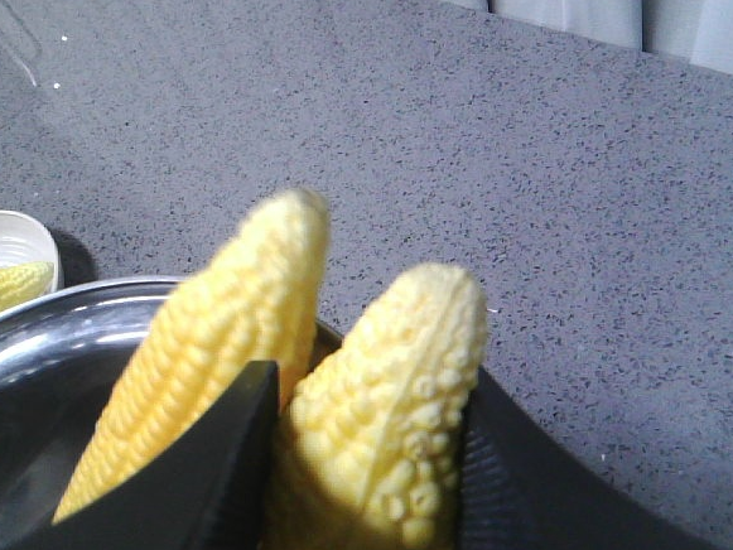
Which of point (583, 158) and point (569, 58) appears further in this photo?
point (569, 58)

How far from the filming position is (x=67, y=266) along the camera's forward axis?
1.387 feet

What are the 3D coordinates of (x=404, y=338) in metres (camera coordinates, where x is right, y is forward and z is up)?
(0.006, 0.101, -0.010)

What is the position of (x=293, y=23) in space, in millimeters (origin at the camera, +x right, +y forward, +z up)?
(-60, 513, 208)

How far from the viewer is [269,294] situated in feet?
0.427

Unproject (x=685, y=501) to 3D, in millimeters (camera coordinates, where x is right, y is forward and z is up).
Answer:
(122, 245, -86)

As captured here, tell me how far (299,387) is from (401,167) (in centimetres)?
29.0

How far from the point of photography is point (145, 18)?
59.2 centimetres

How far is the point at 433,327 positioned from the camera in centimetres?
10.1

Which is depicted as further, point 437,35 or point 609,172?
point 437,35

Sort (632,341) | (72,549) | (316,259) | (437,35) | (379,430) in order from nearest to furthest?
(72,549)
(379,430)
(316,259)
(632,341)
(437,35)

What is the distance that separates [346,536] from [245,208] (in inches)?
12.99

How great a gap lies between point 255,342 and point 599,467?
18.7 centimetres

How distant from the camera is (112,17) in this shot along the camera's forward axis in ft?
2.016

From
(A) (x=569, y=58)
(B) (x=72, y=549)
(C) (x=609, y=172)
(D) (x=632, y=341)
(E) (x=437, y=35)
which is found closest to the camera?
(B) (x=72, y=549)

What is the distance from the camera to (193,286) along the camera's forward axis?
140 mm

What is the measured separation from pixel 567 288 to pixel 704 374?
6.9 cm

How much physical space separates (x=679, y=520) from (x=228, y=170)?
329mm

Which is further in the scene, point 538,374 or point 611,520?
point 538,374

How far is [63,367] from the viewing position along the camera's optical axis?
0.708 ft

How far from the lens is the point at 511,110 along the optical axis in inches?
15.22

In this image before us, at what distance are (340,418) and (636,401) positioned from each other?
21.0 cm

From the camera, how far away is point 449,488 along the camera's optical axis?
10.1 centimetres
